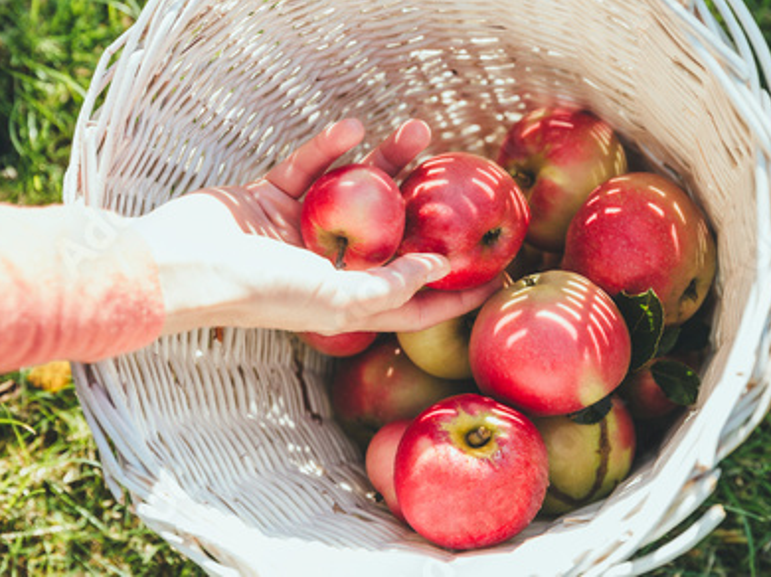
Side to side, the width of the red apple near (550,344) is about 2.9in.
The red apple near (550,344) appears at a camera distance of 23.4in.
